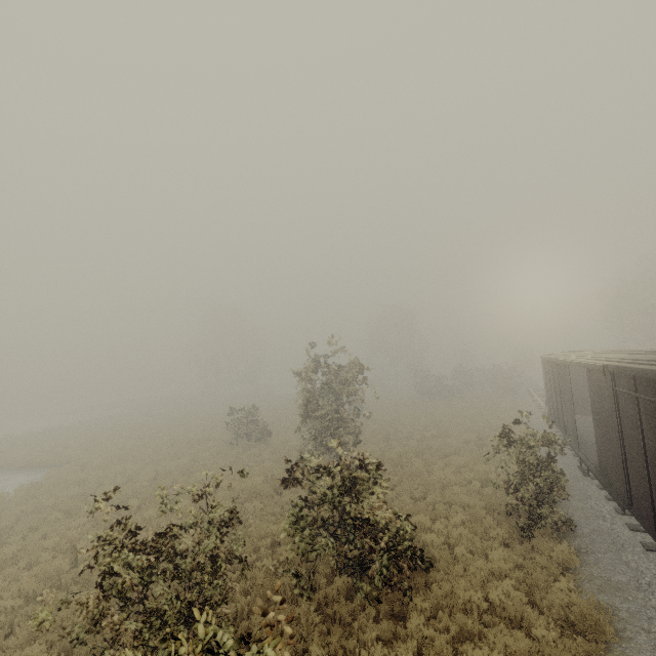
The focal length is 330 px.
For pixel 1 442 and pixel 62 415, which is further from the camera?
pixel 62 415

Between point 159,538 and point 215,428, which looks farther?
point 215,428

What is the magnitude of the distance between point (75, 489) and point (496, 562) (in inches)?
720

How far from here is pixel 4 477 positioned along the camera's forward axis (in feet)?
67.6

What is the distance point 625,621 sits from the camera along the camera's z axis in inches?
256

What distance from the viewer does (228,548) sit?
6.25 metres

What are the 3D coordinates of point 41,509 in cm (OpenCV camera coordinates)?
(-1241, 788, 1420)

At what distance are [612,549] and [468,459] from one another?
26.0 ft

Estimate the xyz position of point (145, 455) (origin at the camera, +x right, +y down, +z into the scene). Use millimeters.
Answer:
(-12098, 8438, 21688)

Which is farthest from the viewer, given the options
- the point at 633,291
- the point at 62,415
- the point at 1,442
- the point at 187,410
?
the point at 62,415

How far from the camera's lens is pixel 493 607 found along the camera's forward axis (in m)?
7.75

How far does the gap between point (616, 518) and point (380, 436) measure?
14268mm

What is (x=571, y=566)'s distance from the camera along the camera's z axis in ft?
27.7

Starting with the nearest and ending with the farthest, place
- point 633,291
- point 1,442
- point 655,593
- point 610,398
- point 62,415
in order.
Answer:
point 655,593 < point 610,398 < point 1,442 < point 633,291 < point 62,415

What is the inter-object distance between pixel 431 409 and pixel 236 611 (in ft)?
92.7

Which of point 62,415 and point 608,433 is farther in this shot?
point 62,415

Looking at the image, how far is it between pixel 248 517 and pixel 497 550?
27.9 feet

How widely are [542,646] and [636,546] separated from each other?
4.74 metres

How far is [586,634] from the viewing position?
648cm
